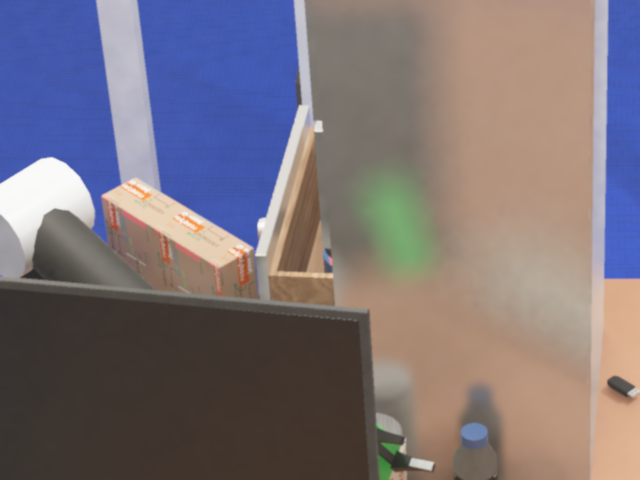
Prompt: Given the point at (308,399) and the plug seen at (623,386), return the one farther from the camera. Reply in plain English.
Response: Out of the point at (308,399) and the plug seen at (623,386), the one further from the camera is the plug seen at (623,386).

Prompt: How far into the scene is the bottle seen at (475,455), counting from the camera in centimetres? Reply in plain English.
Response: Along the camera's viewing axis, the bottle seen at (475,455) is 252 cm out.

Prompt: Checking: how far is the point at (269,77) from my camera right now in centimetres? Reply in plain English.
Response: The point at (269,77) lies at roughly 515 cm from the camera.

Prompt: In the actual world, the point at (461,327) is how far from the bottle seen at (475,455) in centimetres? Reply in plain English.
Response: The point at (461,327) and the bottle seen at (475,455) are 15 cm apart.

Prompt: I'm wondering how far the point at (25,207) is from the plug seen at (623,386). (in centimetres) Reply in plain English.
Response: The plug seen at (623,386) and the point at (25,207) are 77 cm apart.

Prompt: How far is the point at (10,265) from me, looking through this camera in centimetres? Reply in plain English.
Response: The point at (10,265) has a depth from the camera of 257 cm.

